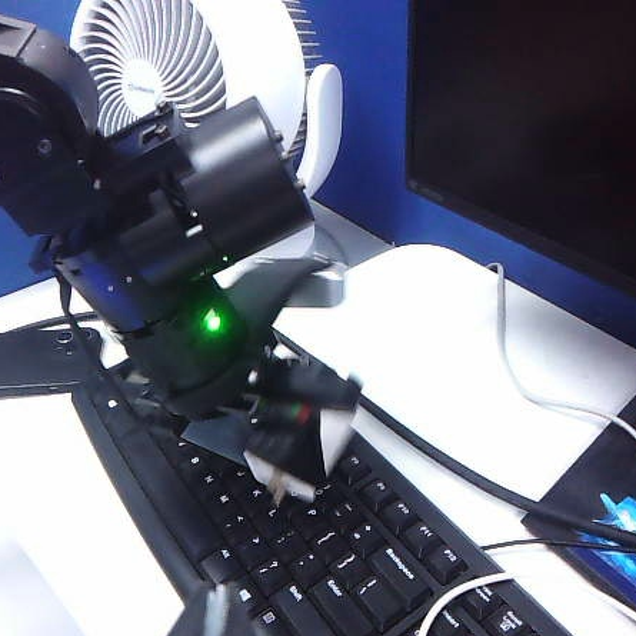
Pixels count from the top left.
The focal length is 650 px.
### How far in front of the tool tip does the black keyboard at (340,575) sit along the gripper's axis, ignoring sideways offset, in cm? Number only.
18.3

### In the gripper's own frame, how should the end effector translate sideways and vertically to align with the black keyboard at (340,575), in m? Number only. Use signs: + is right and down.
0.041, 0.223

